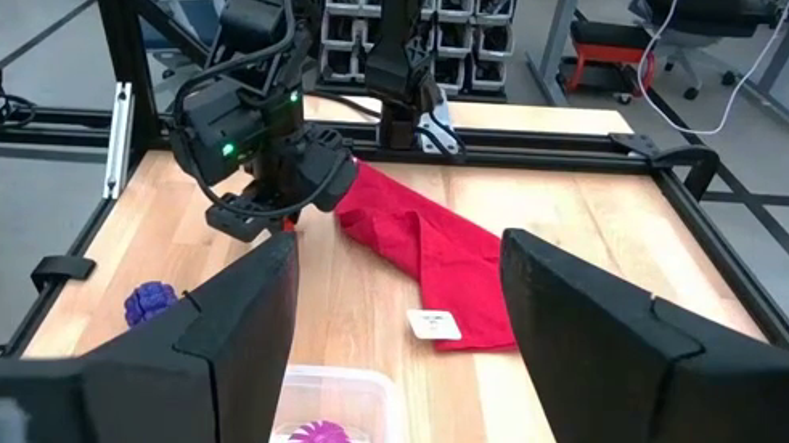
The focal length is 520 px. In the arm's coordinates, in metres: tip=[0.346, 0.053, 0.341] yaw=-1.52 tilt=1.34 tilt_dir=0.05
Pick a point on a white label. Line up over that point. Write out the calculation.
White label: pixel (433, 323)
Where the gripper would land: below the image
Gap right in the image ≈ 0.076 m
Gap up in the image ≈ 0.251 m
Image right, in the arm's axes = (cos(yaw), sin(yaw)) = (cos(-1.52), sin(-1.52)) = (0.051, -0.999)
Image up, in the arm's axes = (-sin(yaw), cos(yaw)) = (0.999, 0.051)
Move = gap right · image right + gap up · image up = 0.076 · (0.051, -0.999) + 0.251 · (0.999, 0.051) = (0.255, -0.063) m
New position = tip + move = (0.346, 0.053) + (0.255, -0.063) = (0.601, -0.010) m
Distance to move = √(0.255² + (-0.063)²) = 0.263 m
Lined up before the move (within 0.02 m)? 0.263 ≥ 0.02, so no
